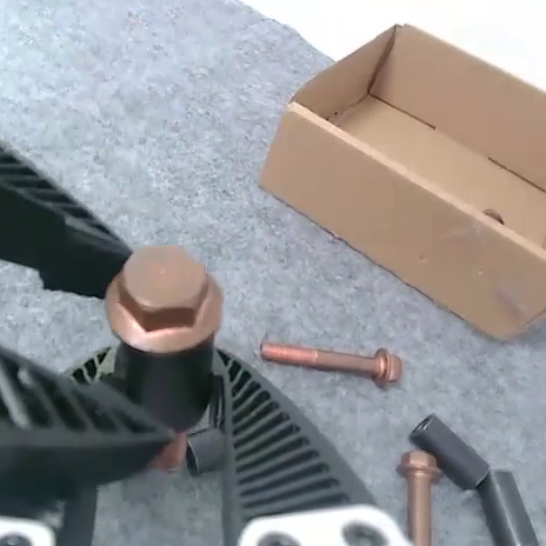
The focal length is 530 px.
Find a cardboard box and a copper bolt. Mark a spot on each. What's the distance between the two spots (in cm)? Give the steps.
Cardboard box: pixel (411, 140), depth: about 44.2 cm
Copper bolt: pixel (381, 368), depth: about 28.6 cm
Gap across the image: about 17.7 cm
Depth gap = 44.2 - 28.6 = 15.6 cm
Distance = sqrt(gap across the image^2 + depth gap^2) = sqrt(17.7^2 + 15.6^2) = 23.6 cm
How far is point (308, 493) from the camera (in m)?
0.084
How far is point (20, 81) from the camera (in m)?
0.395
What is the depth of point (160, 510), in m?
0.234
